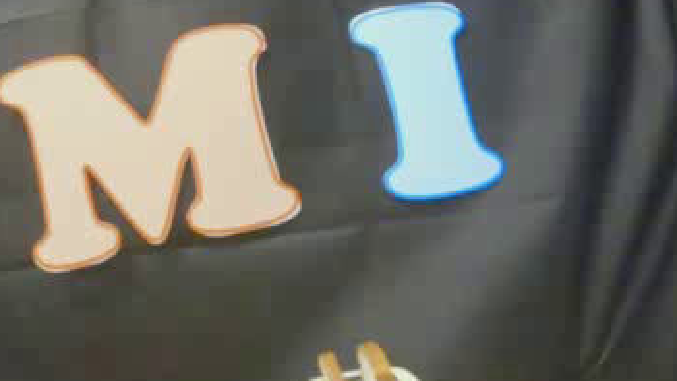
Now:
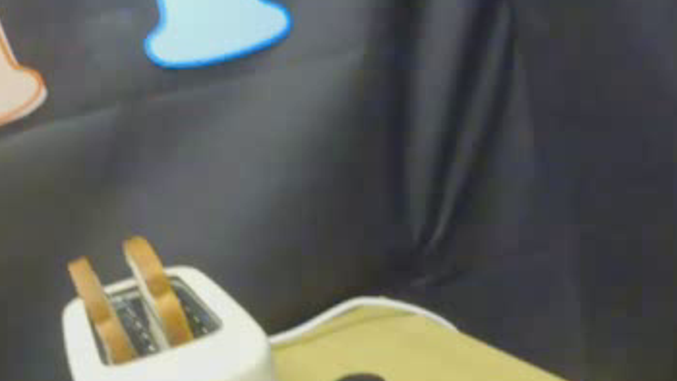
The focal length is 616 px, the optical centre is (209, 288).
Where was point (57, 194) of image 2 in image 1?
[298, 289]
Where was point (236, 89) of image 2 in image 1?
[454, 221]
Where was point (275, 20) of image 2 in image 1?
[491, 165]
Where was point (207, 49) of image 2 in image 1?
[434, 187]
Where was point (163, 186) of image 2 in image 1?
[386, 295]
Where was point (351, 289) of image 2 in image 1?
out of view
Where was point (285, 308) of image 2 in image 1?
out of view
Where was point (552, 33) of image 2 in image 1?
out of view
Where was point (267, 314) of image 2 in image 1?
out of view
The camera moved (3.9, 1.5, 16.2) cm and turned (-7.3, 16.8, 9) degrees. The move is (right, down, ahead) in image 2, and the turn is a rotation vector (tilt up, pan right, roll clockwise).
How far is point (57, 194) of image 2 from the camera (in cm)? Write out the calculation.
Same point in image 1: (298, 289)
Lens distortion: too large to triangulate
Depth by eye: about 64.9 cm
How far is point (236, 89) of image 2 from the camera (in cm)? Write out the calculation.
Same point in image 1: (454, 221)
Lens distortion: too large to triangulate
Depth by eye: about 65.6 cm
